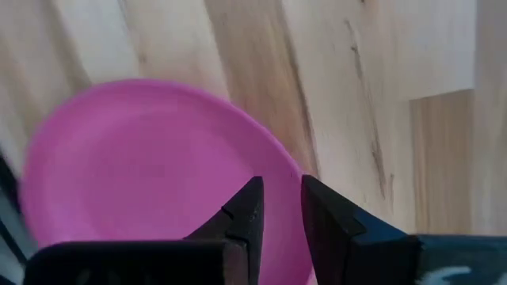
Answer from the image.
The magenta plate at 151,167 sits 4.0 inches from the gripper's fingertips.
